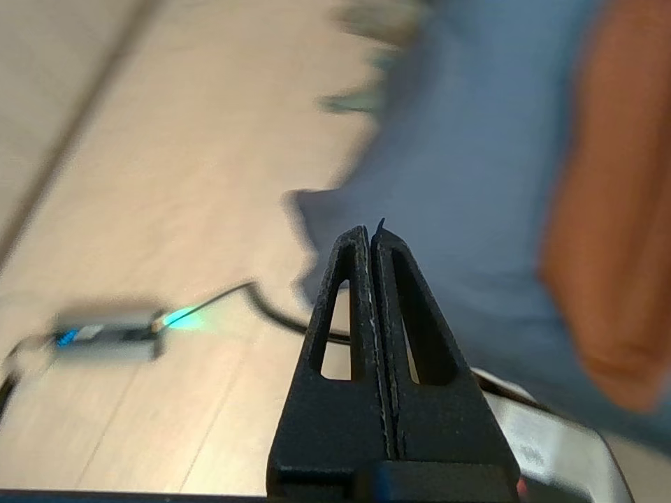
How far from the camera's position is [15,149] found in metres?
0.997

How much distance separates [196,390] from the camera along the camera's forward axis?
0.997 m

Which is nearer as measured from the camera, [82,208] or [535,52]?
[535,52]

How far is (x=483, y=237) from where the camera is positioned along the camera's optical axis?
18.04 inches

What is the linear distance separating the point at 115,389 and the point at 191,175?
0.516 m

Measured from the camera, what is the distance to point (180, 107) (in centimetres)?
112.1

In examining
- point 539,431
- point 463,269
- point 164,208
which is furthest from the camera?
point 164,208

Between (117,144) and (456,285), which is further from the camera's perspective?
(117,144)

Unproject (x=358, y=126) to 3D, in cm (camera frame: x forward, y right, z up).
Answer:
(111.1, 5.4, 30.4)

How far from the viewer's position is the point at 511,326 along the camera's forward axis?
1.543 ft

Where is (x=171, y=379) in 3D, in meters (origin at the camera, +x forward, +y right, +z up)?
(1.002, -0.365, -0.286)

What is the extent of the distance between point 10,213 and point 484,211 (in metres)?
1.084

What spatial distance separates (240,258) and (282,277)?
0.350 feet

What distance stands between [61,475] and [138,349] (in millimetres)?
326

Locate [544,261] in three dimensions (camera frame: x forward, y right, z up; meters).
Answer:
(0.452, 0.206, -0.010)

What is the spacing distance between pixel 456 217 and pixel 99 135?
3.260 ft

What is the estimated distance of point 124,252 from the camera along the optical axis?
1036 mm

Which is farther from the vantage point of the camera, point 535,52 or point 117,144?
point 117,144

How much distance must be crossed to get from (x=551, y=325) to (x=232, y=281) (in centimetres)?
71.2

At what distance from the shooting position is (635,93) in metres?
0.451

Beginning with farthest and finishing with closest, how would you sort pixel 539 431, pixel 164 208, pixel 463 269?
pixel 164 208
pixel 539 431
pixel 463 269

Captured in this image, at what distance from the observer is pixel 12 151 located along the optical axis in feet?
3.255

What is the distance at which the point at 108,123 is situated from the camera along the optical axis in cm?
112.3
